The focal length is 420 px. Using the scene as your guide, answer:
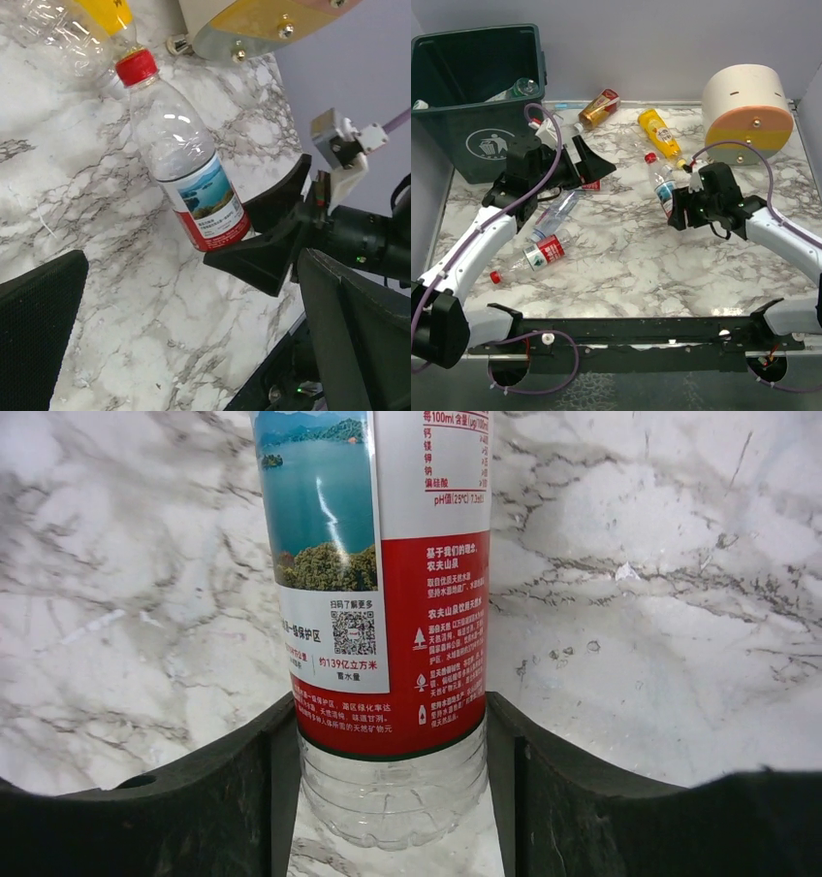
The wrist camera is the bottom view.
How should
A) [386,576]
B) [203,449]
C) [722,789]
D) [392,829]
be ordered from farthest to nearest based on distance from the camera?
[203,449], [392,829], [386,576], [722,789]

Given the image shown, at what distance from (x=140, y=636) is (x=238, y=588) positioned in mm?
80

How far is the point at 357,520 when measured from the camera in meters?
0.088

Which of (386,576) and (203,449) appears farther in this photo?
(203,449)

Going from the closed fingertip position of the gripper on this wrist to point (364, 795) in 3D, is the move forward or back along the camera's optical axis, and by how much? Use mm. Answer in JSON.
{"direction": "back", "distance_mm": 38}

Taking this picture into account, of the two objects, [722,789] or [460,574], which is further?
[460,574]

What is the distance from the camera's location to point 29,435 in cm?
26.1

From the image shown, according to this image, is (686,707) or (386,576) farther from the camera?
(686,707)

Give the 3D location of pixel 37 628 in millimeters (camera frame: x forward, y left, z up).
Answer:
(287, 260, 13)

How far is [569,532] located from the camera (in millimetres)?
199

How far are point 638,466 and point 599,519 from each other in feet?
0.090

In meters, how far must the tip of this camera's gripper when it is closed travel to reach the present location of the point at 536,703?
0.098

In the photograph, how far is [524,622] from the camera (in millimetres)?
211

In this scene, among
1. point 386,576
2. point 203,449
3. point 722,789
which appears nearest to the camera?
point 722,789

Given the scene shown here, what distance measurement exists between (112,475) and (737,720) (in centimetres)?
36.8

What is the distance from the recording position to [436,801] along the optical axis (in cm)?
11.5

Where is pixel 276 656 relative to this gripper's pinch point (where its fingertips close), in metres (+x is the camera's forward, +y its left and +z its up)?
(0.098, 0.074, 0.013)

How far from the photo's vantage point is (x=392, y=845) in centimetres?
11.8

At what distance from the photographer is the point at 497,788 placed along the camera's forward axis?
0.404 feet

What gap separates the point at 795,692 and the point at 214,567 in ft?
0.999

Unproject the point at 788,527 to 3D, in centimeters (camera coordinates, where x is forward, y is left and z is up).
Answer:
(17.9, -16.1, 5.1)

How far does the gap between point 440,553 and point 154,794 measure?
0.070 meters

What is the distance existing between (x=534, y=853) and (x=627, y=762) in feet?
0.498

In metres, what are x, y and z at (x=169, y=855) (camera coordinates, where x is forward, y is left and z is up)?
(0.062, 0.037, -0.031)

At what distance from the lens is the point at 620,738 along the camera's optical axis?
209 mm

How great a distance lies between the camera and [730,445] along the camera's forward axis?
17.9 cm

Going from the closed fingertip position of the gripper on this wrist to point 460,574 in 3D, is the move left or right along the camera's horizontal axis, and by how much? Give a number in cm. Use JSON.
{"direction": "right", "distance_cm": 1.8}
